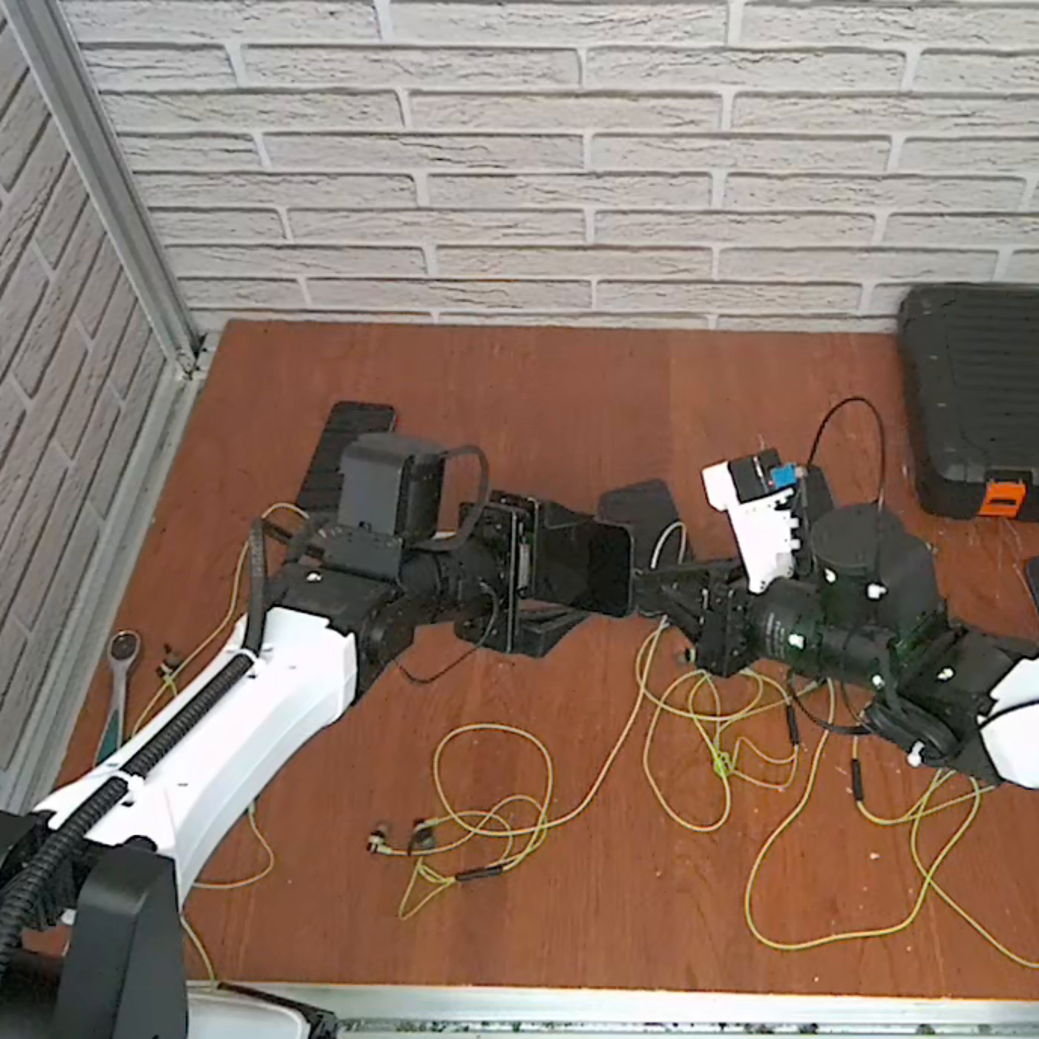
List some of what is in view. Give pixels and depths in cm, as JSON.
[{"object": "black plastic tool case", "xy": [1029, 403], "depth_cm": 110.1}]
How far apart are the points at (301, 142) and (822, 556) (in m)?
0.719
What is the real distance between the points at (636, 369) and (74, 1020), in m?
0.890
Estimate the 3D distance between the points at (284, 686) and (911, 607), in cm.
35.1
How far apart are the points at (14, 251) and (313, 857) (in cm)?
57.4
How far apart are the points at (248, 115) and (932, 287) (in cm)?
72.5
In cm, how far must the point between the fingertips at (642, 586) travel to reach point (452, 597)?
15.1
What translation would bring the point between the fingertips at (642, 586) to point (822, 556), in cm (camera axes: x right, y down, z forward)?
10.9, -3.7, -15.7
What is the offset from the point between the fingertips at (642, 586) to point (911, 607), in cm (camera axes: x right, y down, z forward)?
16.0, -0.7, -16.5
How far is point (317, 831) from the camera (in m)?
0.884
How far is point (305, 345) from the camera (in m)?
1.238
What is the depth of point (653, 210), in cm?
114.0
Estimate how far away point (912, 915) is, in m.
0.847
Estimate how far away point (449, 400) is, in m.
1.183
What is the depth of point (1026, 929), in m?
0.844
